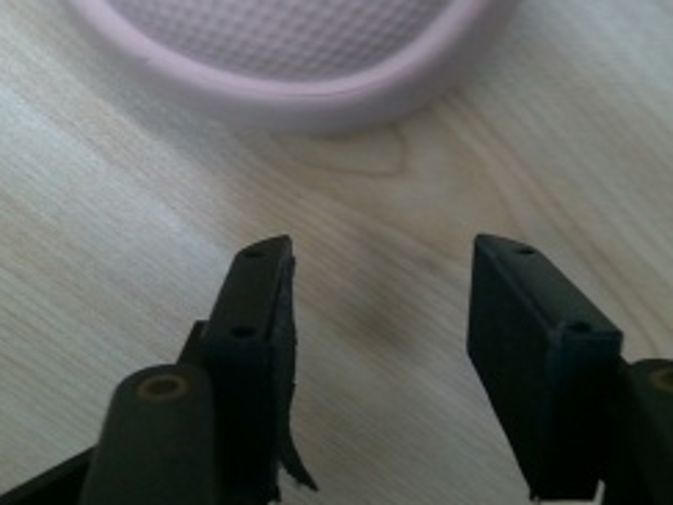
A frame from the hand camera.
### Is the spot at (398, 274) nearer than 79 millimetres to the camera or not? (yes/no)
No

### From this vantage point, how far off is the spot at (197, 67)?
About 99 millimetres

### Please compute the straight-line distance between the spot at (197, 67) and the spot at (9, 153).
About 46 millimetres

### Is the spot at (464, 177) out past 70 millimetres from the camera? (yes/no)
Yes

### Depth-wise, which is further back, the spot at (616, 467) or the spot at (81, 186)?
The spot at (81, 186)

### What's the camera depth reading for the spot at (9, 153)?
About 117 millimetres

